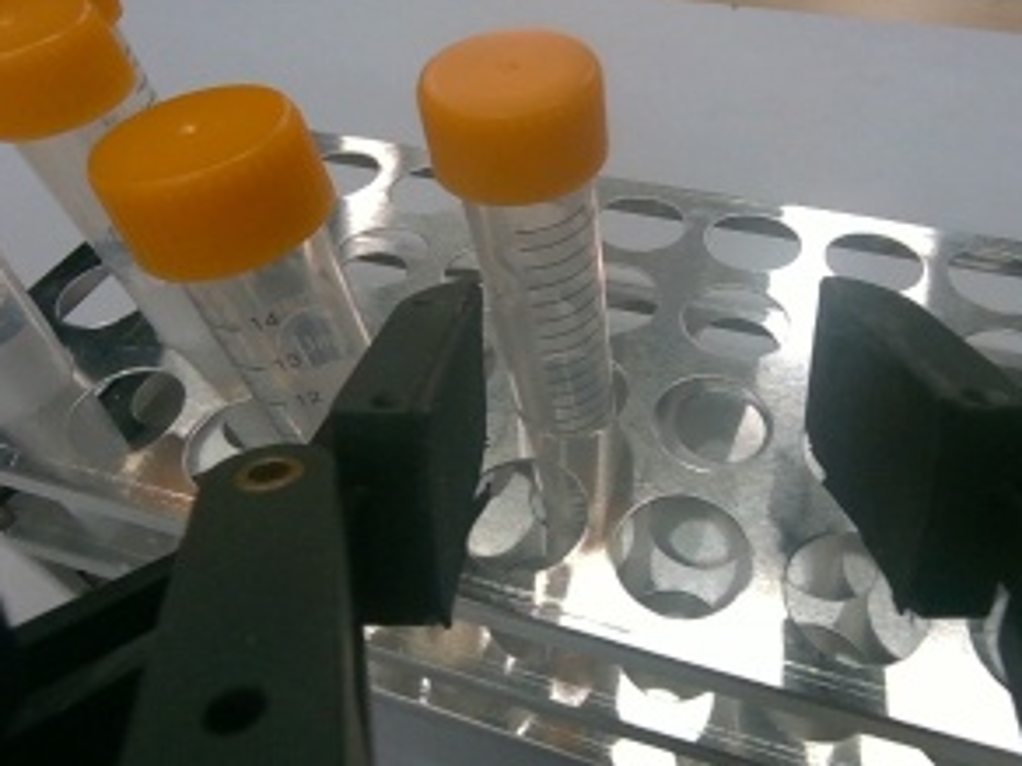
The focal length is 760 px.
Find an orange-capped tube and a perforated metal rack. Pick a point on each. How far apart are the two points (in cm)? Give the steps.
Orange-capped tube: at (509, 85), depth ~ 8.3 cm
Perforated metal rack: at (684, 627), depth ~ 9.7 cm
Offset in the image plane ~ 6.8 cm
Depth offset = 9.7 - 8.3 = 1.4 cm
Total distance = sqrt(offset in the image plane**2 + depth offset**2) = sqrt(6.8**2 + 1.4**2) = 6.9 cm
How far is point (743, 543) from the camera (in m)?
0.105
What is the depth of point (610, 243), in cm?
15.9
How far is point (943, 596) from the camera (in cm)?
7.5
